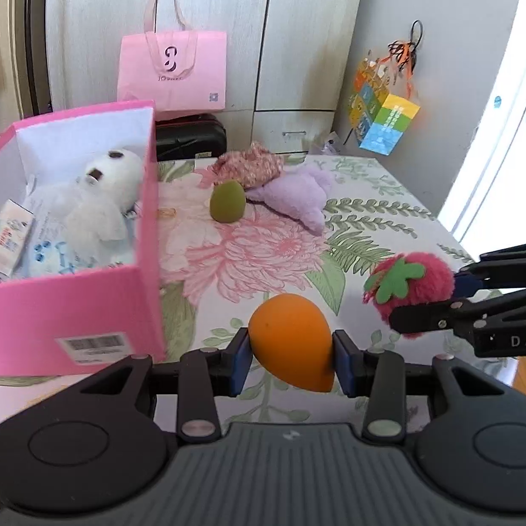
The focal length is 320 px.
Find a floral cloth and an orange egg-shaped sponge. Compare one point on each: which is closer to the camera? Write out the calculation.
Floral cloth: at (218, 271), depth ≈ 29.8 cm
Orange egg-shaped sponge: at (289, 333), depth ≈ 13.1 cm
Compare the depths: 13.1 < 29.8
Answer: orange egg-shaped sponge
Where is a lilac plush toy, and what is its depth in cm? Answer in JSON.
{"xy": [298, 194], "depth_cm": 35.7}
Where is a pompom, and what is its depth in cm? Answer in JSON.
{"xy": [435, 285], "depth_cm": 19.2}
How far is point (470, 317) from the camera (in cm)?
15.5
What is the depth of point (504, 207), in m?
0.813
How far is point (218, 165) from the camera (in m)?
0.404
